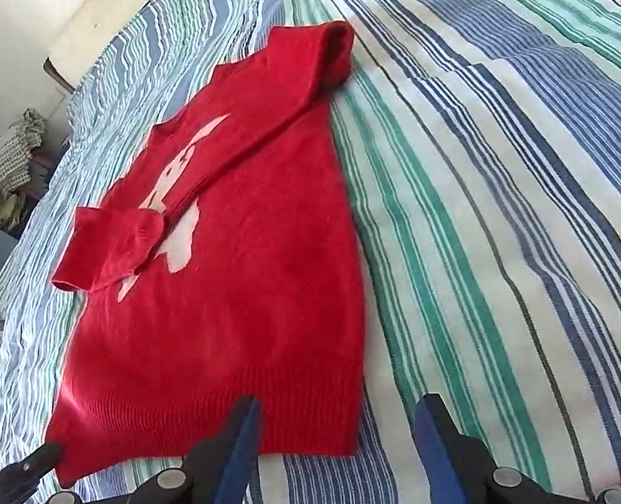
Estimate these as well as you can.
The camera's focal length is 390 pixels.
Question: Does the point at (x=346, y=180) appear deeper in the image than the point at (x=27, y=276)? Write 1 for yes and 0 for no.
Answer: 0

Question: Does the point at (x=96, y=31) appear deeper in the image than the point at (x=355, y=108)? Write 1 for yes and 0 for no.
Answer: 1

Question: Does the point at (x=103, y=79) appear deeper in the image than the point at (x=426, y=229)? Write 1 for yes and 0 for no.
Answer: 1

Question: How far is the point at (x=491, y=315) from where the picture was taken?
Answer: Approximately 139 millimetres

